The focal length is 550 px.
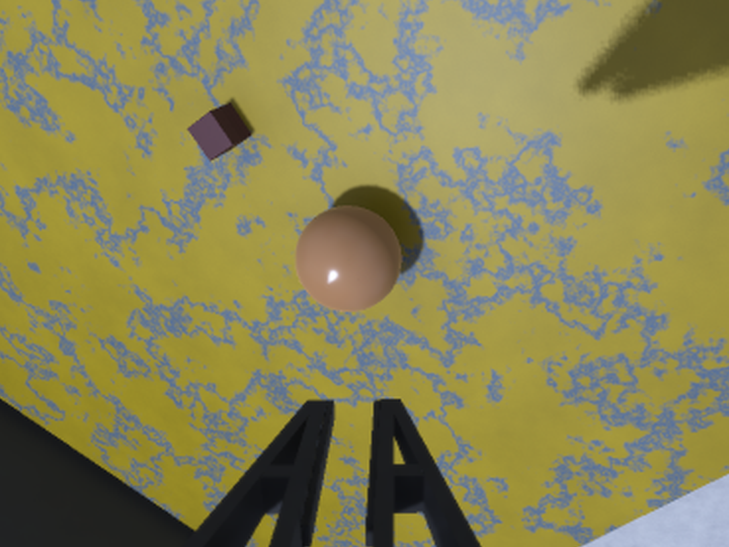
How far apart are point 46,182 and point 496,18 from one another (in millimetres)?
373

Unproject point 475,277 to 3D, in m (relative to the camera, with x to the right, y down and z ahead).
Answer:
(0.074, 0.003, 0.357)

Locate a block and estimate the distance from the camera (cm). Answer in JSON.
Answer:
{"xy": [220, 131], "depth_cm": 34.9}

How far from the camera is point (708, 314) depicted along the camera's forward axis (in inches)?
12.22

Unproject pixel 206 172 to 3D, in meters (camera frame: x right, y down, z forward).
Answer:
(-0.110, -0.070, 0.398)

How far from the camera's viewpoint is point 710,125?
26.6 cm

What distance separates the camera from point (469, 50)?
29.3 centimetres

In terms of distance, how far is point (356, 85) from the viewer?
32.6 centimetres

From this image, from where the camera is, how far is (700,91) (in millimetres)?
261

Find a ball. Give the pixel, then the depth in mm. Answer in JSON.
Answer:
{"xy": [348, 259], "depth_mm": 314}

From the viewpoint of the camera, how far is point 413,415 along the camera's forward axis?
440 millimetres

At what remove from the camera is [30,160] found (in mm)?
457

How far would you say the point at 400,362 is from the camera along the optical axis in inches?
16.43
